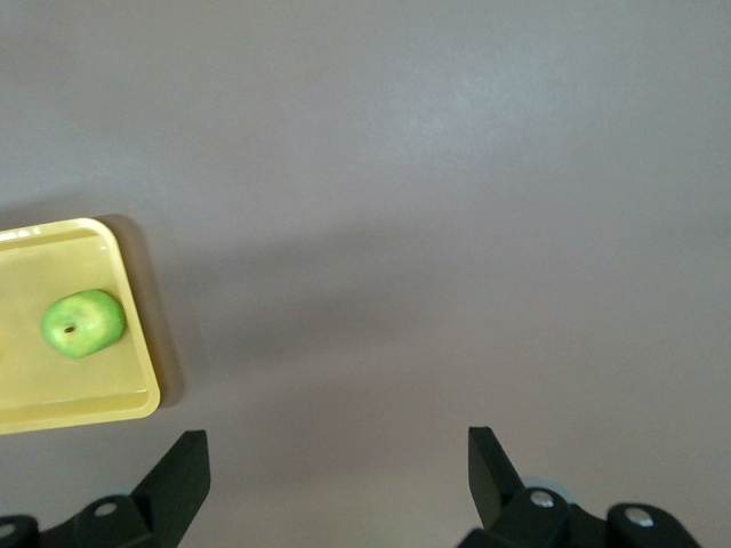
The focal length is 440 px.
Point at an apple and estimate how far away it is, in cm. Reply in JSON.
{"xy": [82, 324], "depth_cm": 50.6}
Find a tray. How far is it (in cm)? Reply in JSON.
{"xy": [128, 402], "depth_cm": 58.2}
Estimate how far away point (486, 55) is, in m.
0.466
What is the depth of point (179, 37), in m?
0.485
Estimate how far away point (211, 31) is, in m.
0.481
